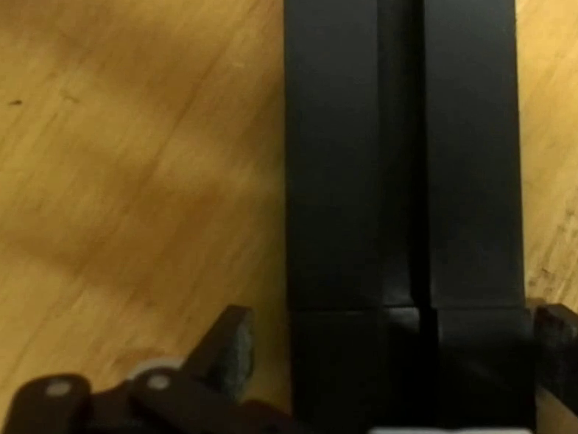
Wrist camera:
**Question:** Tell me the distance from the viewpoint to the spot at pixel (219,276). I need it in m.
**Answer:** The camera is 0.156 m from the spot at pixel (219,276).

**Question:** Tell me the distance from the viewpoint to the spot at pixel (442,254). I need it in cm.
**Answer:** Close to 14.8 cm.

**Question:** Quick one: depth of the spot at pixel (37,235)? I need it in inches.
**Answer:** 6.1 in.

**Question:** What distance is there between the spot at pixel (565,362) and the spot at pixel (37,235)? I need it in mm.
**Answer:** Just about 149 mm.

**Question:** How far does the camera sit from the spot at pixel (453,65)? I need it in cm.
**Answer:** The spot at pixel (453,65) sits about 15.5 cm away.

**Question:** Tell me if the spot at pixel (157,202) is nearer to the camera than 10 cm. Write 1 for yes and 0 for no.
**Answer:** 0

